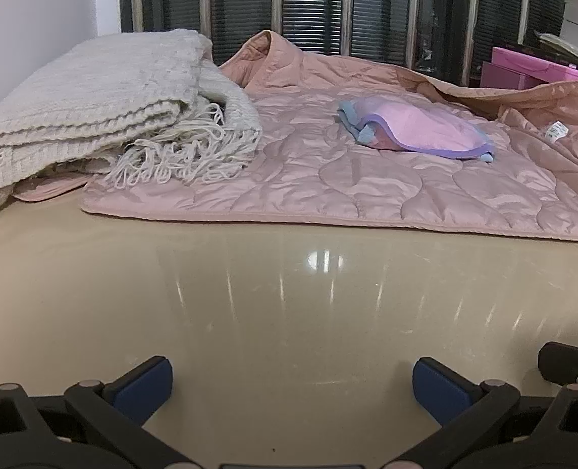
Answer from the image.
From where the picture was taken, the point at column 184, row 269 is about 22 centimeters away.
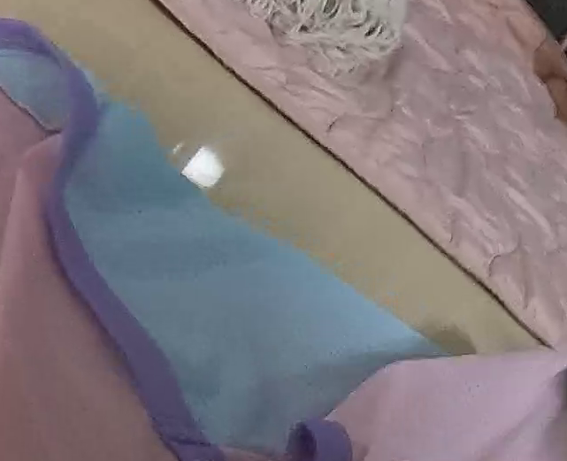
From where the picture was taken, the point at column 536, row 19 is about 77 centimeters away.
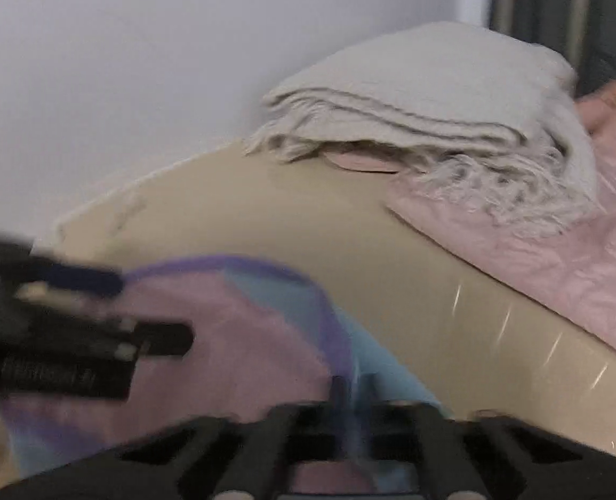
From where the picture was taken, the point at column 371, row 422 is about 9 centimeters away.
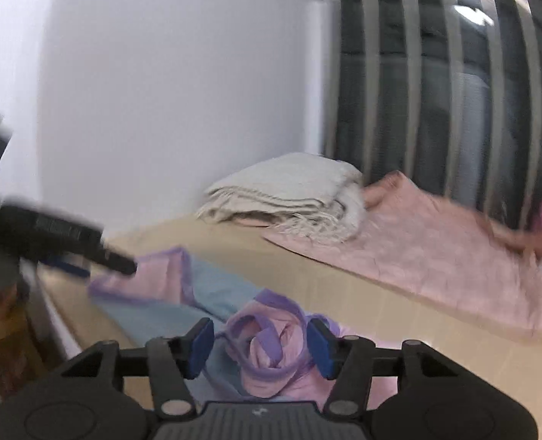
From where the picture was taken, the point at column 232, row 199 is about 58 centimeters away.
